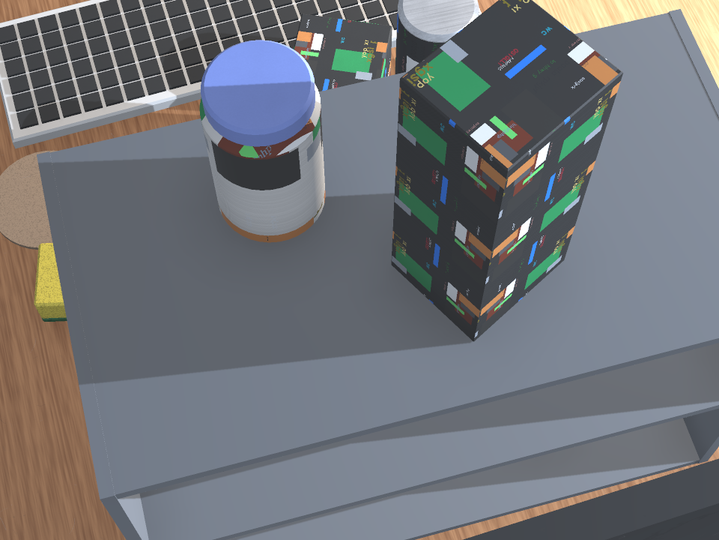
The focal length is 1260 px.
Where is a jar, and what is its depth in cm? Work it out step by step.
Position in the image: (264, 139)
Edges: (206, 144), (322, 138)
Apparent span = √((322 - 206)² + (144 - 138)²) = 116 px
True span ≈ 6.2 cm
Depth = focal length · true span / apparent span = 1260 · 6.2 / 116 = 67.3 cm
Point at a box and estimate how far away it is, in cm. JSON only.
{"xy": [496, 159], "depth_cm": 55.2}
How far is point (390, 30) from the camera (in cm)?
92.4
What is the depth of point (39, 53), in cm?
112.6
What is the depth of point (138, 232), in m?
0.750
